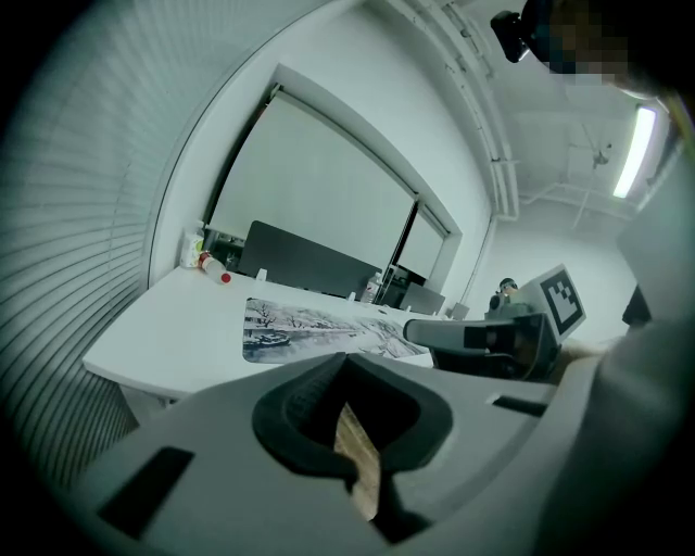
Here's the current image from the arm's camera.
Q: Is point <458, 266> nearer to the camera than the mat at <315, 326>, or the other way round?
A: mat at <315, 326>
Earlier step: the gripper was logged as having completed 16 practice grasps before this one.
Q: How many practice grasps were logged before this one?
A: The log gave 16 practice grasps.
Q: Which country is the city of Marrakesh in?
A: Morocco
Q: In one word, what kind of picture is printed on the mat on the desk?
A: Landscape
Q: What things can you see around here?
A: I can see a white desk with a printed mat, some bottles, a dark divider panel, window blinds, ceiling pipes and a lit ceiling light.
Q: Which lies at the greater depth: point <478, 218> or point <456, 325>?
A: point <478, 218>
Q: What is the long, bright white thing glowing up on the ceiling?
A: A ceiling light
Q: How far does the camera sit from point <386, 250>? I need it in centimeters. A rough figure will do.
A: 129
